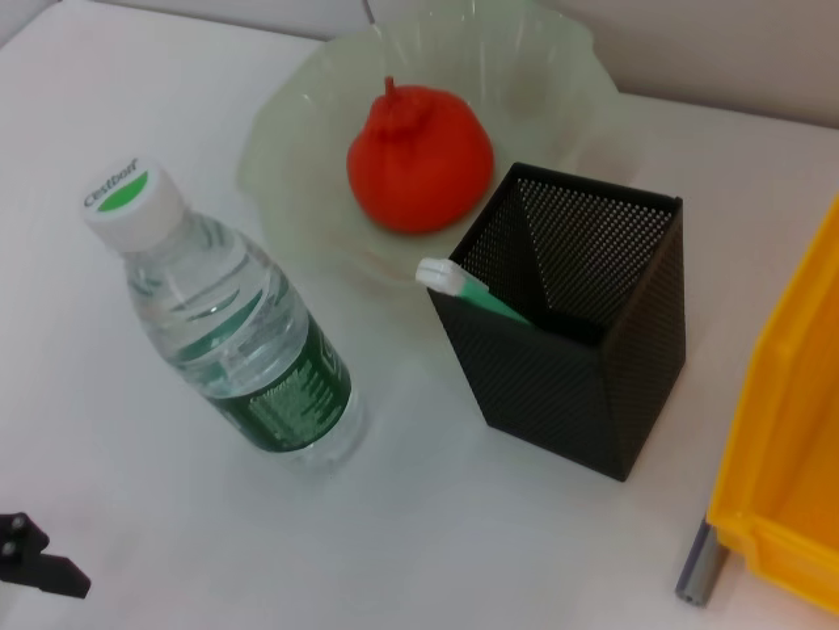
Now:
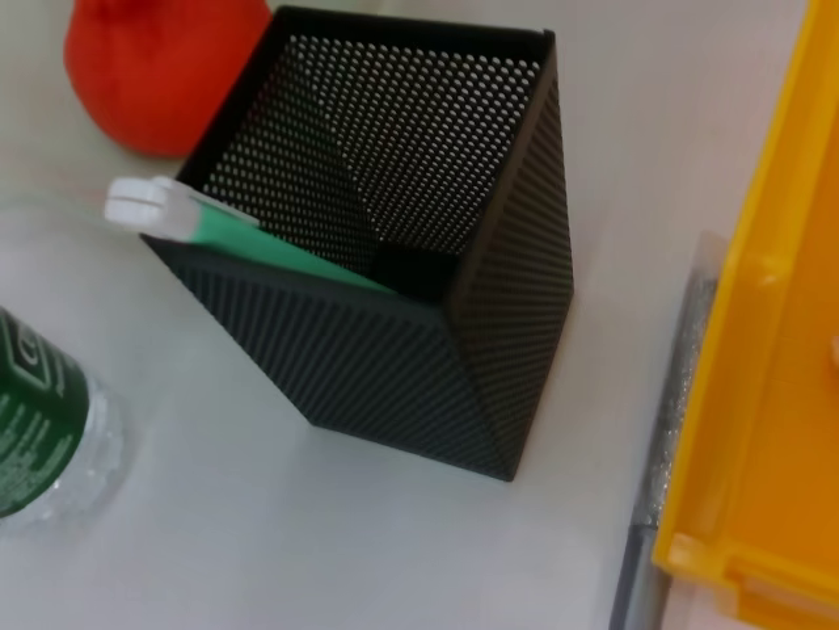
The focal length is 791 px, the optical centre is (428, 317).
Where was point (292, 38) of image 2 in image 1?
[519, 180]
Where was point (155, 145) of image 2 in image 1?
[400, 224]
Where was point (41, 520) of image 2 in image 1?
[310, 460]
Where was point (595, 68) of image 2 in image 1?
[723, 202]
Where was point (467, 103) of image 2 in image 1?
[624, 229]
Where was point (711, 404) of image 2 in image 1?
[745, 424]
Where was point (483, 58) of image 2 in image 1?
[637, 206]
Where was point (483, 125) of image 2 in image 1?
[632, 243]
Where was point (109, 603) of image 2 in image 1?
[345, 521]
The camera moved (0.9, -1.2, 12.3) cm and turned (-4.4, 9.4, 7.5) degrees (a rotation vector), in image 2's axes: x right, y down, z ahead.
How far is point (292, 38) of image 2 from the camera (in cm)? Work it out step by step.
Same point in image 1: (519, 180)
Lens distortion: small
With the camera's turn undone = (519, 180) rotated by (4.4, -9.4, -7.5) degrees = (367, 115)
Parallax in y = 115 − 38 = 77 px
Pixels from centre = 115 − 317 = -202 px
Depth = (focal length × move down − pixels from centre × move ahead) ÷ parallax = (791 × (-1.2) − (-202) × 12.3) ÷ 77 = (-949.2 − (-2484.6)) ÷ 77 = 1535.4 ÷ 77 = 19.9 cm
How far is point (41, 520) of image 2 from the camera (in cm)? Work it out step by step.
Same point in image 1: (310, 460)
Lens distortion: small
With the camera's turn undone = (310, 460) rotated by (4.4, -9.4, -7.5) degrees = (192, 425)
Parallax in x = 192 − 41 = 151 px
Pixels from centre = 192 − 428 = -236 px
Depth = (focal length × move right − pixels from centre × move ahead) ÷ parallax = (791 × 0.9 − (-236) × 12.3) ÷ 151 = (711.9 − (-2902.8)) ÷ 151 = 3614.7 ÷ 151 = 23.9 cm
